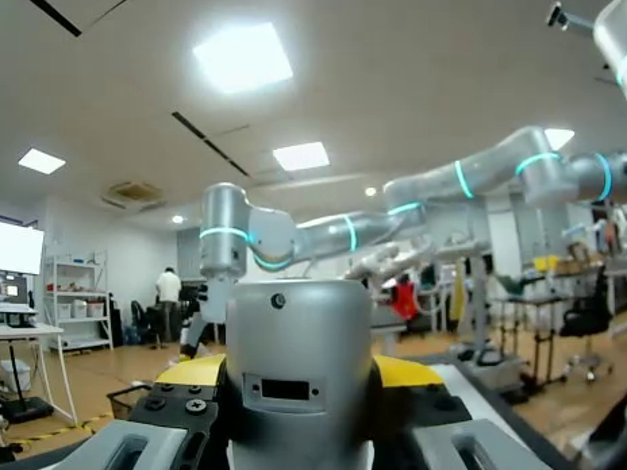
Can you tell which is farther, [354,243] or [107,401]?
[107,401]

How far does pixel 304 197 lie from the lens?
4.80m

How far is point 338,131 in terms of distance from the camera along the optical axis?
304.8 cm

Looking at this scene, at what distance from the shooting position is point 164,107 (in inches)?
85.97

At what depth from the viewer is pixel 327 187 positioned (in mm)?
4470

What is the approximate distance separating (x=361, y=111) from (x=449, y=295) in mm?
3671

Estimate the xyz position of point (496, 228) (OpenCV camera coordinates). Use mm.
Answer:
(3335, -112, 4458)

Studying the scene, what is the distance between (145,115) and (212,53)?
111.1 cm

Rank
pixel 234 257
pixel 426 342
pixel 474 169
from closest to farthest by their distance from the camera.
pixel 234 257
pixel 474 169
pixel 426 342

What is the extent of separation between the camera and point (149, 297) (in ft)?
16.12

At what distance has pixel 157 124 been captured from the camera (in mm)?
2421

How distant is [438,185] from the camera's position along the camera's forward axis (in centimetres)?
70.7

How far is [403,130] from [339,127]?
76.0cm

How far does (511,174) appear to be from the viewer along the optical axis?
1.845 feet

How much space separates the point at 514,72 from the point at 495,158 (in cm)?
234.4

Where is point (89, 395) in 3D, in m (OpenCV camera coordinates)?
(-2.104, 1.526, 1.765)

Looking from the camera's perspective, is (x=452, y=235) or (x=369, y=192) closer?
(x=452, y=235)

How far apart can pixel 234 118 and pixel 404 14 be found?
1842 millimetres

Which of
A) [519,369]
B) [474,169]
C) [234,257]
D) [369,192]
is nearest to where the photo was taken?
[234,257]

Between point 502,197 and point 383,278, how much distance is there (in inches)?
162.28

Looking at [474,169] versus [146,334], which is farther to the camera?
[146,334]

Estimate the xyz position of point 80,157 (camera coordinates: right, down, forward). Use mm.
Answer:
(-2835, -957, 2544)

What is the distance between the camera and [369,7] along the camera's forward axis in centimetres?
142.4
